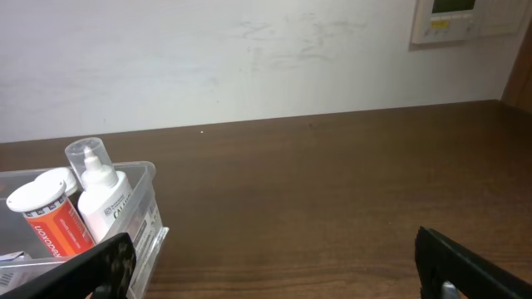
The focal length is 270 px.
The gap between the jaw tips and the container at <141, 208> is about 20.6 cm.
Distance from the fingertips to the white cap at <37, 193>: 19.2 cm.
Measured left/right from the fingertips, the white bottle sits 14.6 cm to the left.
Along the camera's viewing axis, the white bottle is 24.4 cm out.
